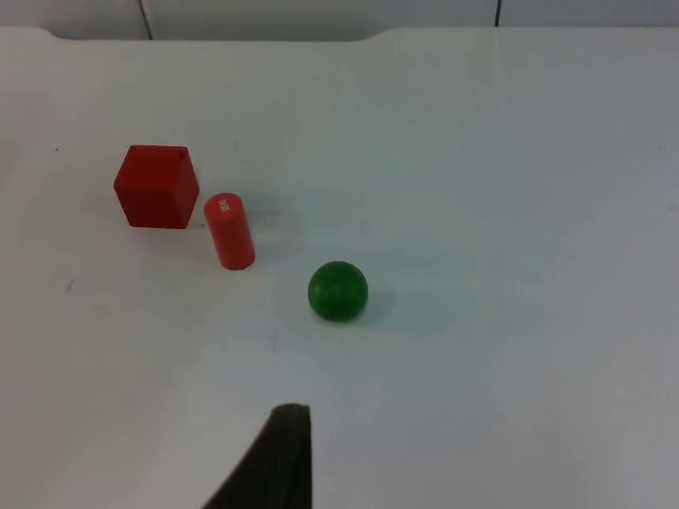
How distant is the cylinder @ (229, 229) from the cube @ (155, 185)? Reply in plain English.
About 7.8 centimetres, straight-line.

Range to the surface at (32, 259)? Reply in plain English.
Estimated at 53.2 centimetres.

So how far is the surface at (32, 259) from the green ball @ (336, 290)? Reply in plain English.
That's roughly 26.1 centimetres.

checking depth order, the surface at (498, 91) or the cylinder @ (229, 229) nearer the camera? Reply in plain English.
That would be the cylinder @ (229, 229).

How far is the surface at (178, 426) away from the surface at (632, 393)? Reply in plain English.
About 29.9 centimetres, straight-line.

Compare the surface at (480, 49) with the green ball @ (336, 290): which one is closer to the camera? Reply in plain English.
I'd say the green ball @ (336, 290).

